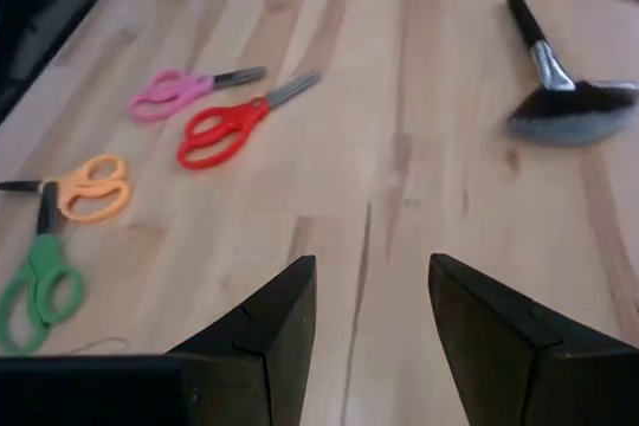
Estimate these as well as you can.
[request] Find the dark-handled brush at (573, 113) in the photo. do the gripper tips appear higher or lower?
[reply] lower
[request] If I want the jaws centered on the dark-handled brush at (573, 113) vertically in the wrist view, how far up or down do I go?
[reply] 31mm up
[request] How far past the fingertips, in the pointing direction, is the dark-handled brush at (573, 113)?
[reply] about 128mm
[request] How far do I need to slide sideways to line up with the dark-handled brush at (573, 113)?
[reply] 119mm right
